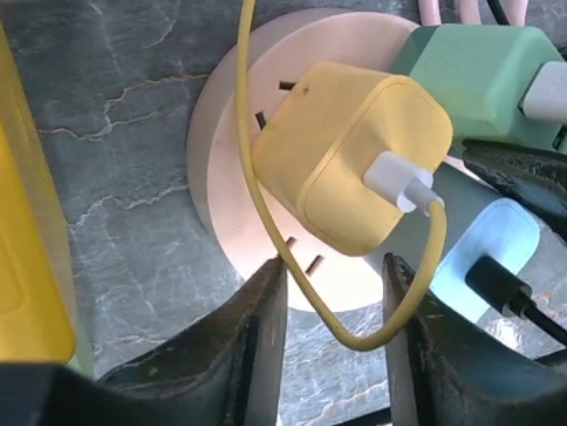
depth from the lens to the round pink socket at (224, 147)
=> 154 millimeters
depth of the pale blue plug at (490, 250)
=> 144 millimeters
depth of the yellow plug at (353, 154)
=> 115 millimeters
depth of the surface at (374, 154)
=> 117 millimeters
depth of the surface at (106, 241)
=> 182 millimeters
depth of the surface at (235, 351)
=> 86 millimeters
